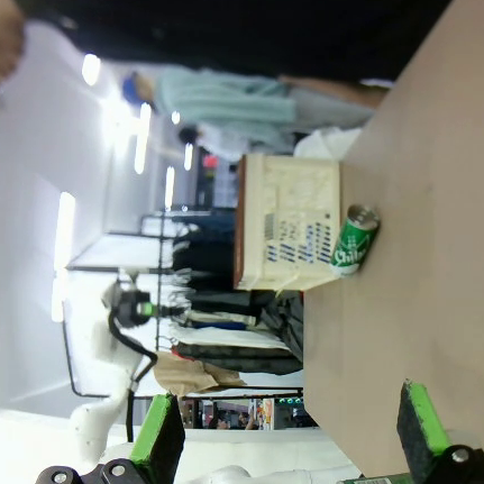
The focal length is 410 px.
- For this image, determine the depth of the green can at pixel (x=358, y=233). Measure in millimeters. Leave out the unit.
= 616
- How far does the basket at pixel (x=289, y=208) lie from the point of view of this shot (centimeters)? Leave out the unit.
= 81.1
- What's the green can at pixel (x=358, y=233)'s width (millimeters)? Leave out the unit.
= 54
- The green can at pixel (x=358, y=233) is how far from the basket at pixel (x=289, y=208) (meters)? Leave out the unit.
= 0.229
